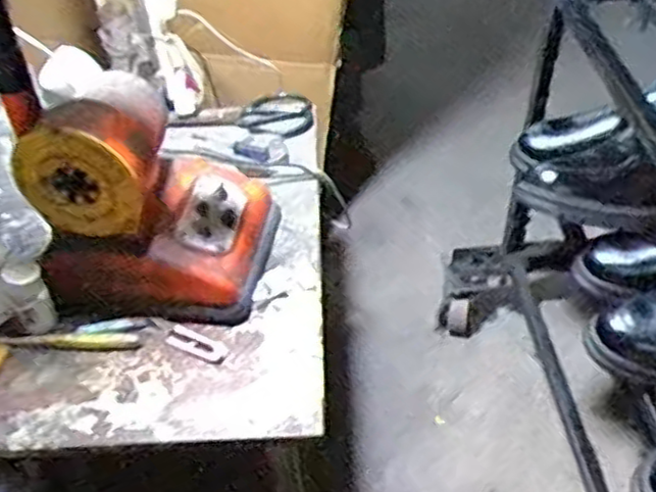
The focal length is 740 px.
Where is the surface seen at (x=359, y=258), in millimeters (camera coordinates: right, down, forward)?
(57, 23, 1326)

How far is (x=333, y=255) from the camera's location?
4.257 feet

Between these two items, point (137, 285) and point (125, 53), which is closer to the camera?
point (137, 285)

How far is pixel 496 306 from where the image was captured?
125.2 cm

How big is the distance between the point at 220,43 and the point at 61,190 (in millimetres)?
504

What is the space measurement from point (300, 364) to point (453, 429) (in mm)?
463

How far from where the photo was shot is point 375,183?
4.805ft

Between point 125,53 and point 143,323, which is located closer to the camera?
point 143,323

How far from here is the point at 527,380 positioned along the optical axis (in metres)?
1.177

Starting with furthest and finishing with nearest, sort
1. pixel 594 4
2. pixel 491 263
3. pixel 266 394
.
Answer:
pixel 491 263, pixel 594 4, pixel 266 394

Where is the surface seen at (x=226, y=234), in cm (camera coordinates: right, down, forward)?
(-11.0, -1.3, 80.8)

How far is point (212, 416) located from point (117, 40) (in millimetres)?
546

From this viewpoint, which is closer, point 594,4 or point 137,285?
point 137,285

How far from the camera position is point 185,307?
808 mm

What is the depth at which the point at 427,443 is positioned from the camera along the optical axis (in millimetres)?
1121

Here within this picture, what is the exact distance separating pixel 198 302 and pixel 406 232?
2.109 ft

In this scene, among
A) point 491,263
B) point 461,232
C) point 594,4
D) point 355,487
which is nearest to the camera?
point 594,4

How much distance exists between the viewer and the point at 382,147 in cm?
152.5

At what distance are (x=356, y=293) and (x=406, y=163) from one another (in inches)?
14.79

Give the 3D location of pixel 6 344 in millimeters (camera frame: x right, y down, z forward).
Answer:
(-342, 105, 788)

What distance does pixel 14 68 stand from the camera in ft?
2.554

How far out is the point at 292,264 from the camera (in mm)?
860

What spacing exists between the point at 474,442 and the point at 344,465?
0.701 ft
